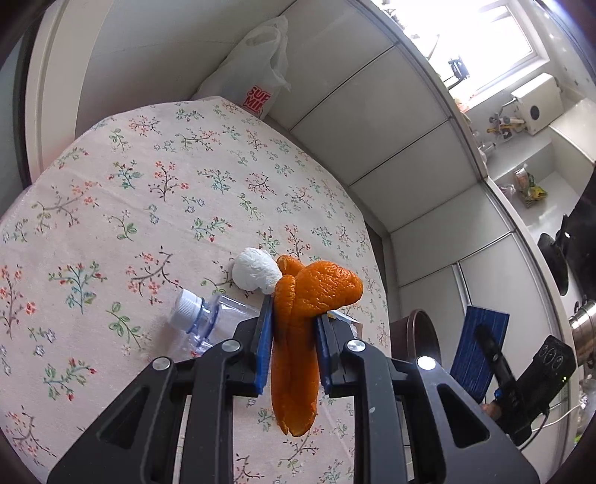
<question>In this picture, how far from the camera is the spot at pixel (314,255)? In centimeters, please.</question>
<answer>36.4 cm</answer>
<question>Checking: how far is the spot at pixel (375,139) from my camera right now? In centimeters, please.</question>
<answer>89.8 cm</answer>
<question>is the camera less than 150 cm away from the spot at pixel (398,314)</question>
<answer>Yes</answer>
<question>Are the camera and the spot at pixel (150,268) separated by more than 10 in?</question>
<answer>No</answer>
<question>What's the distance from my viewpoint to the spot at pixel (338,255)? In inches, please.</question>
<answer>16.1 in</answer>
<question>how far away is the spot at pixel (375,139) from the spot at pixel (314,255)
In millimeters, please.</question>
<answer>798 mm</answer>
